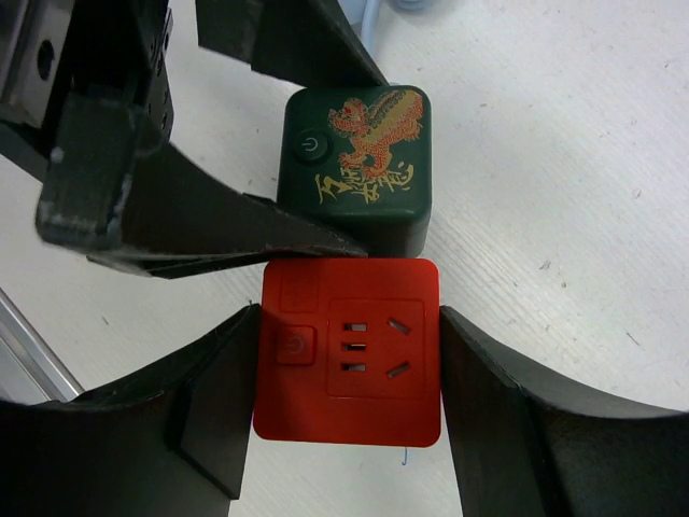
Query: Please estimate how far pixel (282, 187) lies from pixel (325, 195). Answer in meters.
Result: 0.017
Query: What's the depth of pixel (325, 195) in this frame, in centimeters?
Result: 14.8
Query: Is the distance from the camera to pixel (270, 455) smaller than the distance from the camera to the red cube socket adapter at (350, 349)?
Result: no
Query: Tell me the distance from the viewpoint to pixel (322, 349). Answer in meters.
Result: 0.134
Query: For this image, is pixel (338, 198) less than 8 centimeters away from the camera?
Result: no
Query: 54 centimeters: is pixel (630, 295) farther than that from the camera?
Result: no
